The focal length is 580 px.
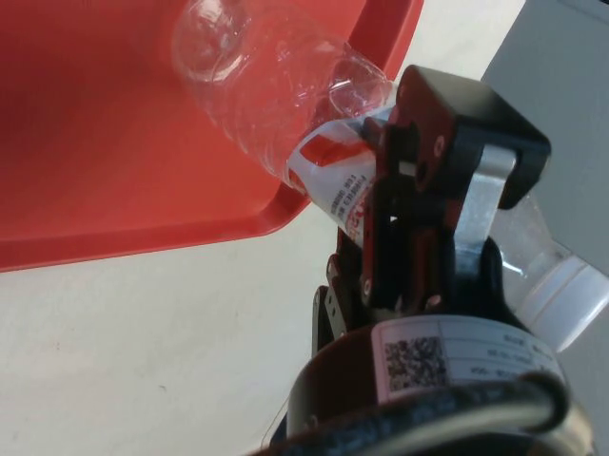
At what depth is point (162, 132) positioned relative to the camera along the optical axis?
0.330 m

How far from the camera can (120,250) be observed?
348 mm

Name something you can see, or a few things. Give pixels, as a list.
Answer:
- label (333, 177)

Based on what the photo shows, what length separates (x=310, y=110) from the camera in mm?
236

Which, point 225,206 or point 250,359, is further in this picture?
point 250,359

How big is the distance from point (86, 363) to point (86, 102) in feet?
0.704

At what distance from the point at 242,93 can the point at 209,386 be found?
0.397 meters

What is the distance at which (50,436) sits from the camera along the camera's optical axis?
0.448 m

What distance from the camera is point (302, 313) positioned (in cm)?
63.6

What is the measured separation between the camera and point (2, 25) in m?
0.239

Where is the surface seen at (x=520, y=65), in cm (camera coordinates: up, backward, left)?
(31.2, -105.1, -38.7)

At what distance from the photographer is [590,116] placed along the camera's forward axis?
1.004m

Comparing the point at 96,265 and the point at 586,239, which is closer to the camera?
the point at 96,265

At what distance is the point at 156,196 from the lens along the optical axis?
358 mm

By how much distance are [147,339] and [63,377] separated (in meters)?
0.068

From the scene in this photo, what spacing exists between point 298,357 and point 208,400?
0.138 m

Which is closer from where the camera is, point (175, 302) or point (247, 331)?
point (175, 302)

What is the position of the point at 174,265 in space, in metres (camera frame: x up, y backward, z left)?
(-0.020, -0.422, 0.096)
